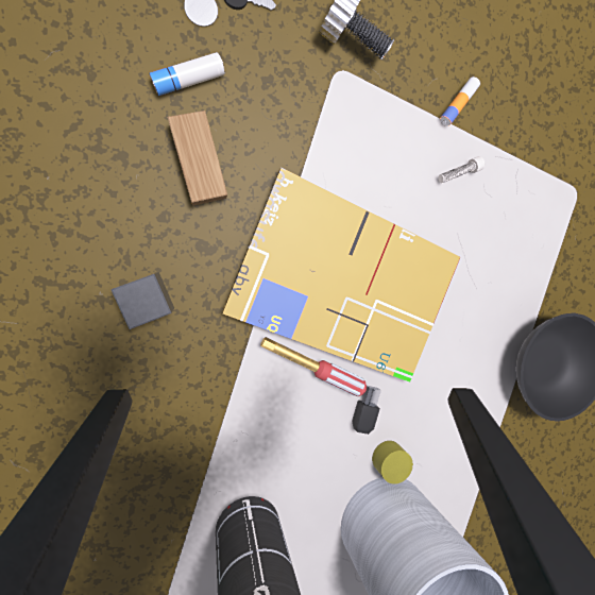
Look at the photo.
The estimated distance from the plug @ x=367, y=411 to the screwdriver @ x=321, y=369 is 59mm.
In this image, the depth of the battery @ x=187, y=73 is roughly 255mm.
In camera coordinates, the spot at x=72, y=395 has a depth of 270mm.
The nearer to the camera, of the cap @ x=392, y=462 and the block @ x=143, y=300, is the block.
